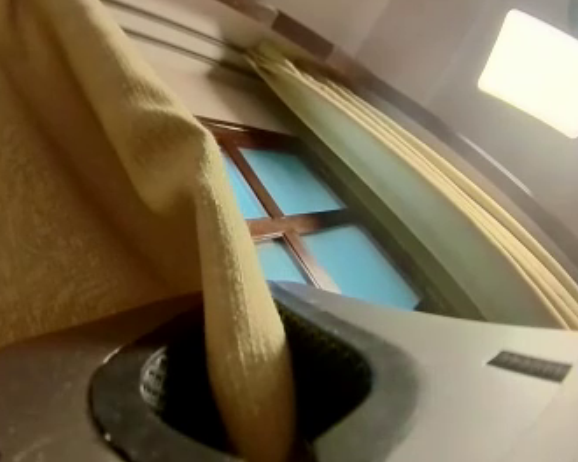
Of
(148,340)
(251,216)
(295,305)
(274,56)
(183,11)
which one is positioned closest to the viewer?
(148,340)

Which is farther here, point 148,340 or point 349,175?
point 349,175

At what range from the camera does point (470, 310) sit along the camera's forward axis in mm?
526

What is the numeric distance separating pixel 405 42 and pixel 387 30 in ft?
0.549

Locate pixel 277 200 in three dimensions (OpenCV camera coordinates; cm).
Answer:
(-2.2, -5.9, 51.6)

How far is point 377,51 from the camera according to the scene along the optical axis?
145.9cm

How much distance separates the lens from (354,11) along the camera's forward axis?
1316 millimetres

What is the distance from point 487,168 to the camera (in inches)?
30.73

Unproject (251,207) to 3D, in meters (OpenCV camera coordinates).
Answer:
(-0.064, -0.039, 0.452)

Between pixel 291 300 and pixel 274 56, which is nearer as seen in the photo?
pixel 291 300

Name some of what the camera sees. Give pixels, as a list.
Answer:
- bright wall lamp (550, 72)

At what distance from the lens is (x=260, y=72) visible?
2.379 ft

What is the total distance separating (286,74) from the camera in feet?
2.233

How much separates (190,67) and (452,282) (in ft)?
3.122

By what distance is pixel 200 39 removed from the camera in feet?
2.183

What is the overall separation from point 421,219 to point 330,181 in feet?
0.900

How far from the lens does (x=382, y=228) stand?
645mm

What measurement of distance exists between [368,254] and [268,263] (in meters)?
0.266
